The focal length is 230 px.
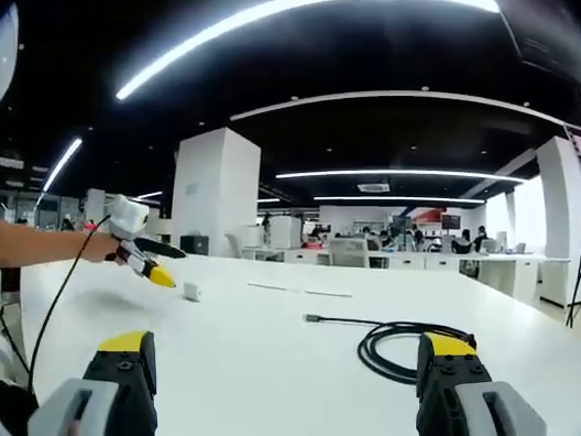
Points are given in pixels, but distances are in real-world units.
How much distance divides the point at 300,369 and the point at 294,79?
2.923 meters

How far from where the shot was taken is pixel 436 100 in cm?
238.5

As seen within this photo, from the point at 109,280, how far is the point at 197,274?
31.9cm

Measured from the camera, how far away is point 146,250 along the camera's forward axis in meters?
0.414

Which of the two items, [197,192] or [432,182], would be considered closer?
[197,192]

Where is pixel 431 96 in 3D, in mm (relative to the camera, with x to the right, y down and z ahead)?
(1724, -1531, 2180)

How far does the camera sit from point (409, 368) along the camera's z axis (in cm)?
18.4

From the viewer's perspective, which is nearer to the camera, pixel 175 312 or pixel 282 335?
pixel 282 335

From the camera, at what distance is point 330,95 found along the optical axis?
8.752 ft

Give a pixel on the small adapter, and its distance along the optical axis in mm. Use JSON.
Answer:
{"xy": [192, 292], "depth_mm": 431}

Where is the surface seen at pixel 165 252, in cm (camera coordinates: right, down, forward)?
(-26.6, 7.0, 44.0)

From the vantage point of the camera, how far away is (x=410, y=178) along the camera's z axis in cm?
498.2

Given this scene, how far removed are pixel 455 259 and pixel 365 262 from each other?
1097mm

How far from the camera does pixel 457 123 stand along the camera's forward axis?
106.74 inches

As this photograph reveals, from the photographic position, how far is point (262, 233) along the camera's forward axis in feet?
10.386

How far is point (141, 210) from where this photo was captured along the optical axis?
38.7 cm

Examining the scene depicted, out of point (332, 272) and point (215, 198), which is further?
point (215, 198)

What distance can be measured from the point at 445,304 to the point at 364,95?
282.4 cm
